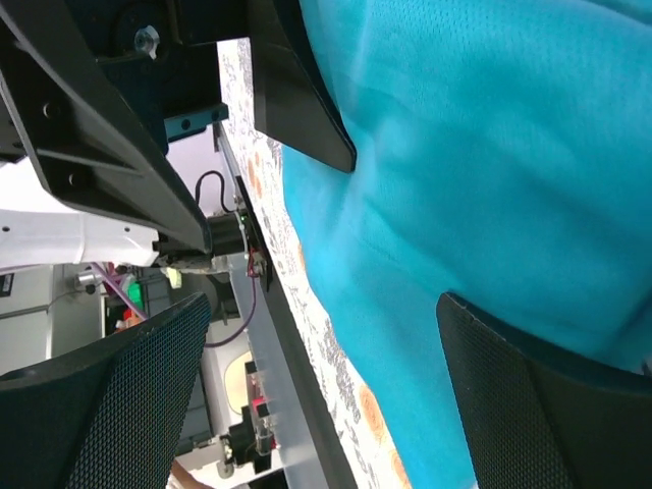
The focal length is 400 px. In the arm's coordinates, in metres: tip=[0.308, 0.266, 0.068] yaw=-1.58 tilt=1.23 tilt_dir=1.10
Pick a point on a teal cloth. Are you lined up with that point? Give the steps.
Teal cloth: pixel (496, 116)
Spot straight below the gripper: (404, 283)
Error right in the picture ≈ 0.034 m
Error up in the picture ≈ 0.068 m
Picture right, in the arm's axes = (cos(yaw), sin(yaw)) = (cos(-1.58), sin(-1.58)) = (-0.009, -1.000)
Picture up, in the arm's axes = (-sin(yaw), cos(yaw)) = (1.000, -0.009)
Move = error right · picture right + error up · picture up = 0.034 · (-0.009, -1.000) + 0.068 · (1.000, -0.009) = (0.068, -0.035) m
New position = tip + move = (0.308, 0.266) + (0.068, -0.035) = (0.376, 0.231) m
Distance to move = √(0.068² + (-0.035)²) = 0.076 m
Lined up (within 0.02 m)? 0.076 ≥ 0.02, so no
